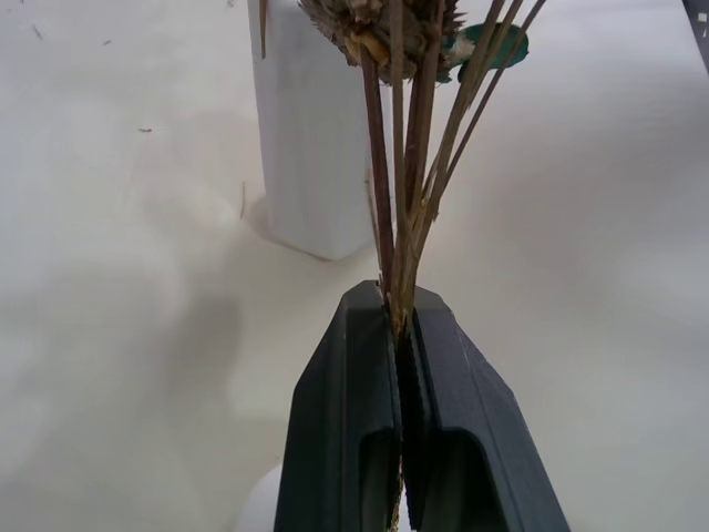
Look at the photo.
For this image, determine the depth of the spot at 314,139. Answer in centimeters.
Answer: 17.0 cm.
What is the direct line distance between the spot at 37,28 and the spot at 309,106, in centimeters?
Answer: roughly 32.8 cm
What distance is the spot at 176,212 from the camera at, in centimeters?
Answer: Depth: 26.7 cm.
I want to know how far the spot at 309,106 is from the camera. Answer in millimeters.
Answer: Estimated at 158 mm.
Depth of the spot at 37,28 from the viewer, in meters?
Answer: The camera is 0.342 m from the spot at 37,28.
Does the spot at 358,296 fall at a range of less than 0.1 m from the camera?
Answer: Yes.
